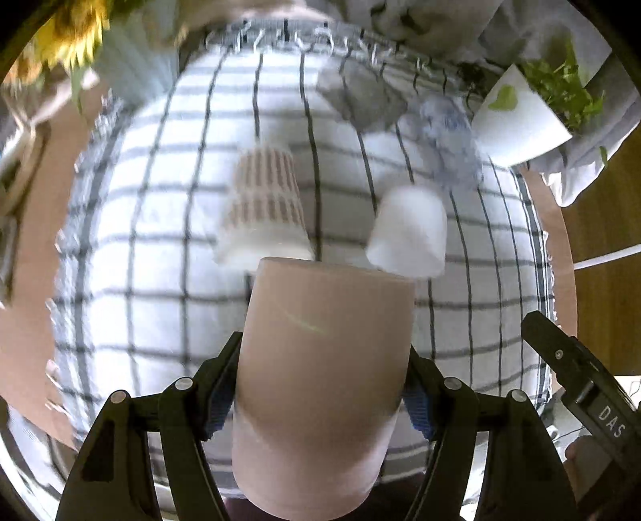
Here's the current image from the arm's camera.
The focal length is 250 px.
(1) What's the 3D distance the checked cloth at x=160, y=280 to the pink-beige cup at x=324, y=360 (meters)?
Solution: About 0.191 meters
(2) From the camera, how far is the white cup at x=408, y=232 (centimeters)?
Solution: About 17.5 centimeters
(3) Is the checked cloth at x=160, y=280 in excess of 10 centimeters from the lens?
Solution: Yep
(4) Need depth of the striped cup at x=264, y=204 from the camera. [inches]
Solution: About 6.1 inches
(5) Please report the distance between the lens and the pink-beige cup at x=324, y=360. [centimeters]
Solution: About 7.2 centimeters
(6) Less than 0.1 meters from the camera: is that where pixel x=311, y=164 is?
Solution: Nope
